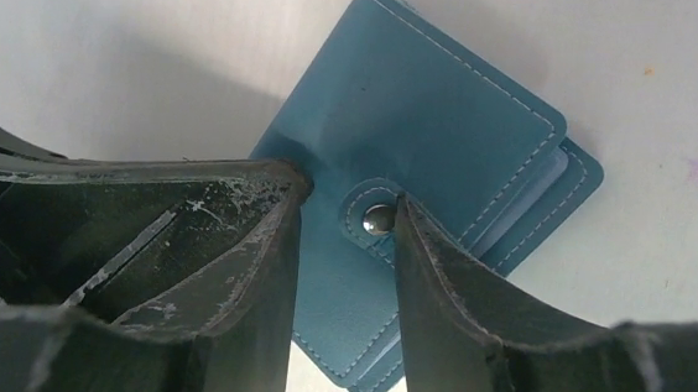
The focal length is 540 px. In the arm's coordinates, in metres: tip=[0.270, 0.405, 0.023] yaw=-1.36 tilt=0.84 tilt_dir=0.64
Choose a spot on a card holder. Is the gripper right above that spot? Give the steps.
Card holder: pixel (429, 121)
Spot straight below the gripper: (347, 211)
Gap right in the image: about 0.022 m
Gap up in the image: about 0.026 m
Image right, in the arm's axes = (cos(yaw), sin(yaw)) = (cos(-1.36), sin(-1.36)) = (0.209, -0.978)
Image up, in the arm's axes = (-sin(yaw), cos(yaw)) = (0.978, 0.209)
Move = gap right * image right + gap up * image up = 0.022 * (0.209, -0.978) + 0.026 * (0.978, 0.209) = (0.030, -0.016) m
Goal = tip + move = (0.270, 0.405) + (0.030, -0.016) = (0.300, 0.389) m
Length of the move = sqrt(0.030^2 + (-0.016)^2) = 0.034 m
Lined up (within 0.02 m)? 0.034 >= 0.02, so no
